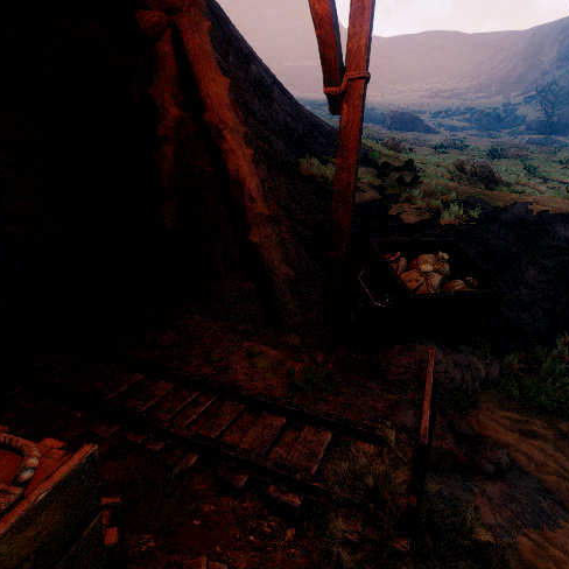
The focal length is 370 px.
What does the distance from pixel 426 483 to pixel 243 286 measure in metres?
3.35

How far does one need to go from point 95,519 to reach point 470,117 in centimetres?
6758

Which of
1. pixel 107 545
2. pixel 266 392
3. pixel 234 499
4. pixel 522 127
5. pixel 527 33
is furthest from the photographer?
pixel 527 33

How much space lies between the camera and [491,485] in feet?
10.0

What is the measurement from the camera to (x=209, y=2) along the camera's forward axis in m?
7.00

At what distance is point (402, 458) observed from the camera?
2.64 m

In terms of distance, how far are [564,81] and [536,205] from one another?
2732 inches

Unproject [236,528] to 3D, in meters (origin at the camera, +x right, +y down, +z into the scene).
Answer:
(-0.31, 1.54, 2.36)

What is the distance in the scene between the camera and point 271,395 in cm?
374

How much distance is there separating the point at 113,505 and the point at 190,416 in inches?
53.9

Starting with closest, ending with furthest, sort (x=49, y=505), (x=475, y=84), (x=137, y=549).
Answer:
1. (x=49, y=505)
2. (x=137, y=549)
3. (x=475, y=84)

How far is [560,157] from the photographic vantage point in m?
25.0

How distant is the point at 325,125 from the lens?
1022 centimetres

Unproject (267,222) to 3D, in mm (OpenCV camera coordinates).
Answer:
(-227, -814, 4853)

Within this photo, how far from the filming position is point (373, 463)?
259 cm

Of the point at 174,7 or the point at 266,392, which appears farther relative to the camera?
the point at 174,7

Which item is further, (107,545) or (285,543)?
(285,543)

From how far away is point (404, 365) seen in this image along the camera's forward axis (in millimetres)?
4263

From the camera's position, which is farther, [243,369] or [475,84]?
[475,84]

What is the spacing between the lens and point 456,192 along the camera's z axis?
7162 millimetres

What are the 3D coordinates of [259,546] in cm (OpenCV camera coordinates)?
(-15, 158, 227)

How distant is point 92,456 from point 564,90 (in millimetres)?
73555

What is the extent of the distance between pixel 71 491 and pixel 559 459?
4.20 m
